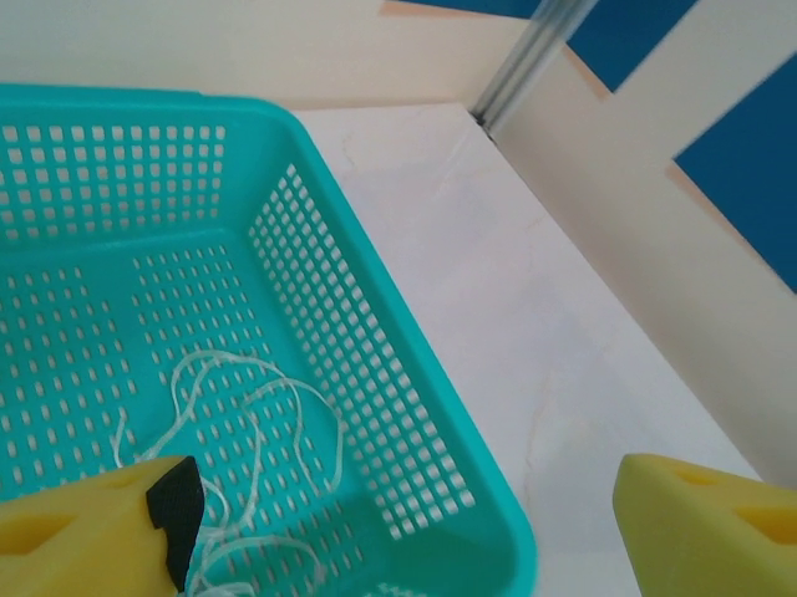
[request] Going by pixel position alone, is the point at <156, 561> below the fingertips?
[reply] yes
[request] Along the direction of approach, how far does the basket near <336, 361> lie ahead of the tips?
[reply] 20.8 cm
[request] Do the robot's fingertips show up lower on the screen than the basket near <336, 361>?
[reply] yes
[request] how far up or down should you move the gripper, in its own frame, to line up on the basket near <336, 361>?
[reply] 10.9 cm down
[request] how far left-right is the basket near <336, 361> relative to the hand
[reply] 4.5 cm to the left
